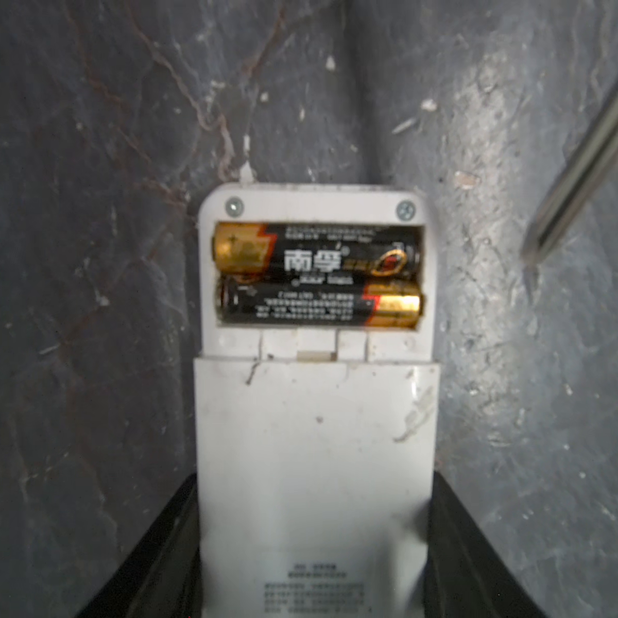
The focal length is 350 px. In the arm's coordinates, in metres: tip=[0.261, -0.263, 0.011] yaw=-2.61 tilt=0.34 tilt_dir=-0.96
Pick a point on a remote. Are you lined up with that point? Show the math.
Remote: pixel (314, 455)
Spot straight below the gripper: (309, 498)
Gap right in the picture: about 0.001 m
Gap up in the picture: about 0.021 m
Picture right, in the arm's axes = (cos(yaw), sin(yaw)) = (cos(-2.61), sin(-2.61)) = (-0.862, -0.507)
Picture up, in the arm's axes = (-sin(yaw), cos(yaw)) = (0.507, -0.862)
Move = gap right * picture right + gap up * picture up = 0.001 * (-0.862, -0.507) + 0.021 * (0.507, -0.862) = (0.010, -0.019) m
Goal = tip + move = (0.261, -0.263) + (0.010, -0.019) = (0.271, -0.282) m
Distance to move = sqrt(0.010^2 + (-0.019)^2) = 0.021 m
Lined up (within 0.02 m)? 0.021 >= 0.02, so no
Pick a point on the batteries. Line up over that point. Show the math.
Batteries: pixel (316, 276)
Spot straight below the gripper: (309, 498)
Gap right in the picture: about 0.002 m
Gap up in the picture: about 0.057 m
Picture right, in the arm's axes = (cos(yaw), sin(yaw)) = (cos(-2.61), sin(-2.61)) = (-0.862, -0.507)
Picture up, in the arm's axes = (-sin(yaw), cos(yaw)) = (0.507, -0.862)
Move = gap right * picture right + gap up * picture up = 0.002 * (-0.862, -0.507) + 0.057 * (0.507, -0.862) = (0.027, -0.050) m
Goal = tip + move = (0.261, -0.263) + (0.027, -0.050) = (0.288, -0.313) m
Distance to move = sqrt(0.027^2 + (-0.050)^2) = 0.057 m
Lined up before moving (within 0.02 m)? 0.057 >= 0.02, so no
